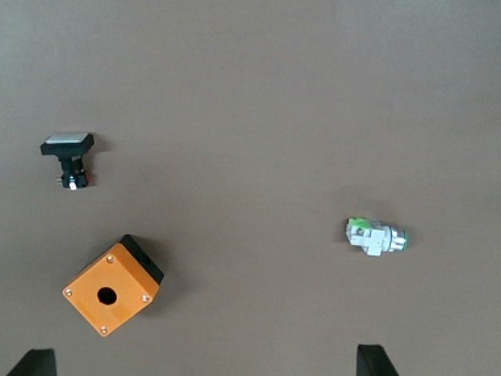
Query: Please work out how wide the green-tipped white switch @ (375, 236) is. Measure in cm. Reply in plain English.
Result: The span of the green-tipped white switch @ (375, 236) from edge to edge is 3.7cm.
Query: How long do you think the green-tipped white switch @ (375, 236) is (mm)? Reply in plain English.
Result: The object referred to as the green-tipped white switch @ (375, 236) is roughly 70mm long.
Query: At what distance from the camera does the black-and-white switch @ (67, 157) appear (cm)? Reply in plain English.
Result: The black-and-white switch @ (67, 157) appears at a camera distance of 56.1cm.
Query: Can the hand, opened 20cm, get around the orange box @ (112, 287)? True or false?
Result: True.
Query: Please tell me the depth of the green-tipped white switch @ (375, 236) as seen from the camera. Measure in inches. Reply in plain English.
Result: Relative to the camera, the green-tipped white switch @ (375, 236) sits at a depth of 21.7in.
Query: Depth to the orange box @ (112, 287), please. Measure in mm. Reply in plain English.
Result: The estimated depth of the orange box @ (112, 287) from the camera is 549mm.
